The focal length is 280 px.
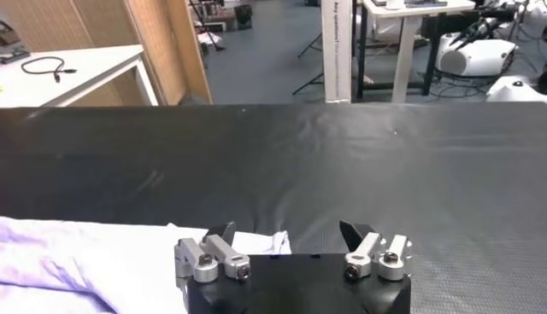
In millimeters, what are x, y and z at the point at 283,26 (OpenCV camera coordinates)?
(134, -2215, 4578)

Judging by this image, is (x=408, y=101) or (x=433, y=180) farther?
(x=408, y=101)

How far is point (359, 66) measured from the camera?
2.19m

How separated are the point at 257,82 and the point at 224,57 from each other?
3.574 ft

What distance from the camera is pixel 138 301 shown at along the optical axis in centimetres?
26.3

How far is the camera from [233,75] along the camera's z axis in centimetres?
303.8

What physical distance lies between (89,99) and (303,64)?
2081 millimetres

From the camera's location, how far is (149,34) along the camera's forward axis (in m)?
1.95

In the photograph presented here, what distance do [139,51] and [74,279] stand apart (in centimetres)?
114.7

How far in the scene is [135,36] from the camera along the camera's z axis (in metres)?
1.85

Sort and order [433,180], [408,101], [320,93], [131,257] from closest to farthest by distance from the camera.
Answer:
[131,257] < [433,180] < [408,101] < [320,93]

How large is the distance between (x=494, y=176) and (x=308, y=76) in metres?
2.58

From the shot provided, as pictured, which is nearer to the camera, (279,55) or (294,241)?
(294,241)

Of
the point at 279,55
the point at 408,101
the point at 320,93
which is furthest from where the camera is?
the point at 279,55

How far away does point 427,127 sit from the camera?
448mm

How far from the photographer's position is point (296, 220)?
33.3 cm

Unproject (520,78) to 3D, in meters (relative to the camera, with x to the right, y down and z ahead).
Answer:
(1.455, -0.494, 1.648)

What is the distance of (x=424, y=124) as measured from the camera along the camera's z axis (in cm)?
45.5

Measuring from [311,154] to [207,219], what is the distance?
182mm

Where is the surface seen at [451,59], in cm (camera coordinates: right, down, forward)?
(145.0, -84.0, 228.8)

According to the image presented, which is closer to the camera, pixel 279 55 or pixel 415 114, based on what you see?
pixel 415 114

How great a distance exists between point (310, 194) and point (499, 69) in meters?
2.68

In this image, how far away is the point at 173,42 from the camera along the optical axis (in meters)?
2.27
